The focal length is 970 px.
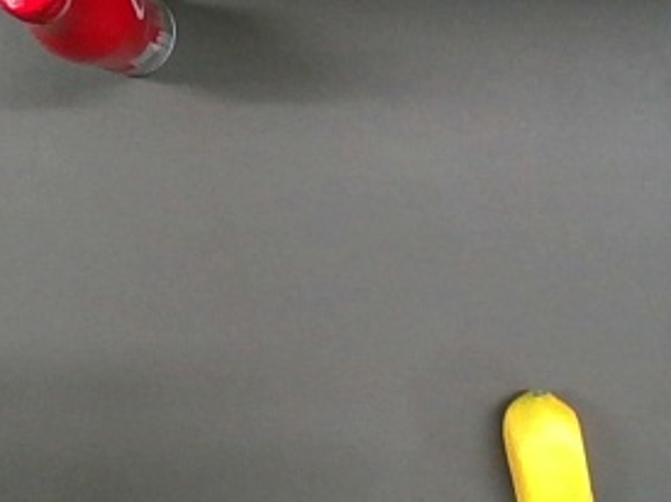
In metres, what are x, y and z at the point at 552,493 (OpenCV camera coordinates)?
(0.132, 0.148, 0.599)

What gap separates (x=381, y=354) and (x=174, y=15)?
0.821ft

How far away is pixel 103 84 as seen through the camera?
1.966ft

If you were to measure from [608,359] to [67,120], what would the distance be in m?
0.375

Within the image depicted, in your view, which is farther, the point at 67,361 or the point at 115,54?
the point at 67,361

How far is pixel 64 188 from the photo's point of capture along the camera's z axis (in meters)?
0.607

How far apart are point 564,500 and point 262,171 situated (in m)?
0.276

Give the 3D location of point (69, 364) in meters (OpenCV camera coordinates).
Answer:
(-0.171, 0.073, 0.625)

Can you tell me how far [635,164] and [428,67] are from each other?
14.4 cm

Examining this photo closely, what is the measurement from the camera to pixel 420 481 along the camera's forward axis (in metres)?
0.634

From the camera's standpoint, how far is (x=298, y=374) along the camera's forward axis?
0.625 m

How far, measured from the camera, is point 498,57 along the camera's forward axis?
0.595 meters

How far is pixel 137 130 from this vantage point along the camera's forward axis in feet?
1.974

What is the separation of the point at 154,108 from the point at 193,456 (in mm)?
227

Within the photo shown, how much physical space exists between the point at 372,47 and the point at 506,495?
0.301 m

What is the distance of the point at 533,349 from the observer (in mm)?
621

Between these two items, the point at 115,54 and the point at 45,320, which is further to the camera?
the point at 45,320

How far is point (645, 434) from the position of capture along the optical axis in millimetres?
630

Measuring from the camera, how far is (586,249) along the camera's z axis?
0.613 m

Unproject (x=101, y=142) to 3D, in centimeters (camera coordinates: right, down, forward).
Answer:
(-14.7, -6.8, 60.3)
